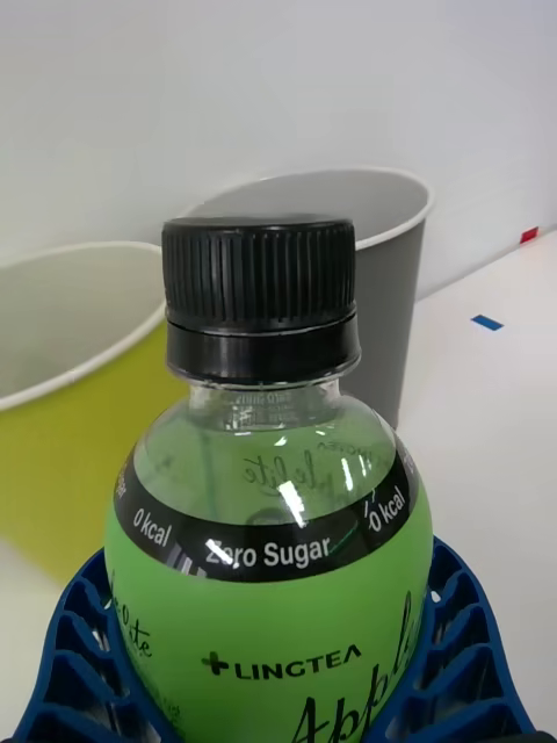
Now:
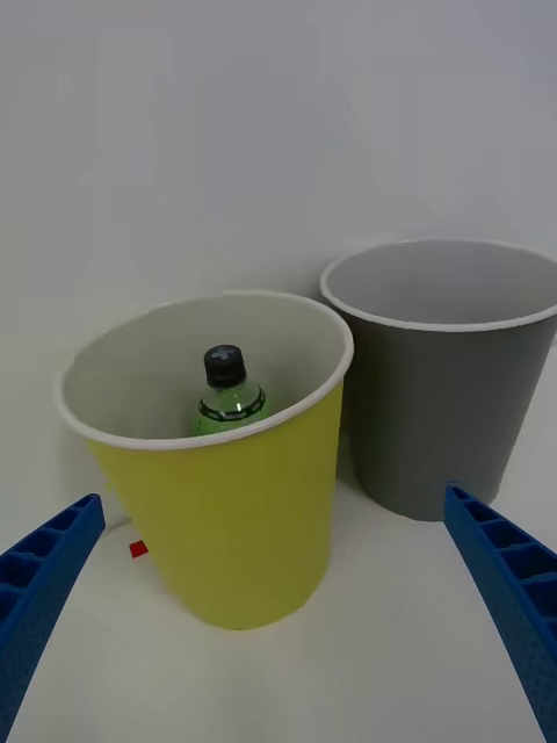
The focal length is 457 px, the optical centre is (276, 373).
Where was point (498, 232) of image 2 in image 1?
[377, 163]
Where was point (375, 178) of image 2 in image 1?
[223, 108]
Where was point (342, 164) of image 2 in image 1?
[180, 93]
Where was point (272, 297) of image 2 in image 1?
[112, 250]
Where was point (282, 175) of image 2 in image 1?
[108, 109]
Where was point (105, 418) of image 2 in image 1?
out of view
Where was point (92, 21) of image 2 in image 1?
out of view
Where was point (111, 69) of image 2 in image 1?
out of view
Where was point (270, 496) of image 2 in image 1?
[99, 467]
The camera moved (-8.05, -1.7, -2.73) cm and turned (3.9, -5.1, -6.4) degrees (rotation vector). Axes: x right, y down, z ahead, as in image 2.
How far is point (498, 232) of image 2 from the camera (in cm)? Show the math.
Match in image 1: (377, 163)
Lens distortion: small
Corrected for the turn = (377, 163) rotated by (-3.9, 5.1, 6.4) degrees = (438, 209)
Disparity in x = 438 - 498 = -60 px
Pixels from centre = 438 - 276 = 162 px
Depth = (focal length × move right - pixels from centre × move ahead) / disparity = (457 × (-8.05) - 162 × (-2.73)) / (-60) = (-3678.85 - (-442.26)) / (-60) = -3236.59 / (-60) = 53.9 cm
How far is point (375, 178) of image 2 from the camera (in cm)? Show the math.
Match in image 1: (223, 108)
Lens distortion: small
Corrected for the turn = (223, 108) rotated by (-3.9, 5.1, 6.4) degrees = (292, 147)
Disparity in x = 292 - 375 = -83 px
Pixels from centre = 292 - 276 = 16 px
Depth = (focal length × move right - pixels from centre × move ahead) / disparity = (457 × (-8.05) - 16 × (-2.73)) / (-83) = (-3678.85 - (-43.68)) / (-83) = -3635.17 / (-83) = 43.8 cm
